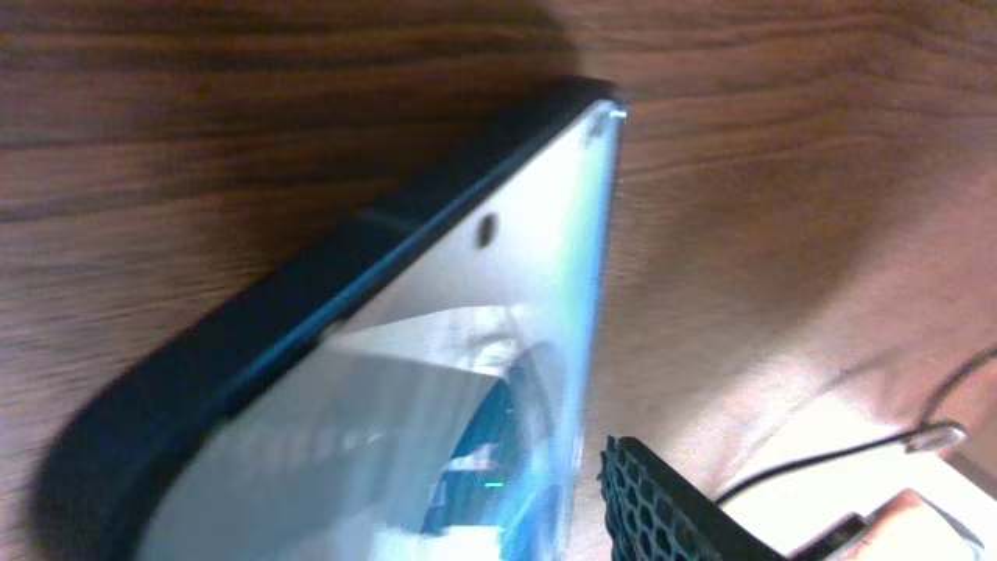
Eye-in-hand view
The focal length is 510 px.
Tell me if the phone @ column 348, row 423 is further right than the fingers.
no
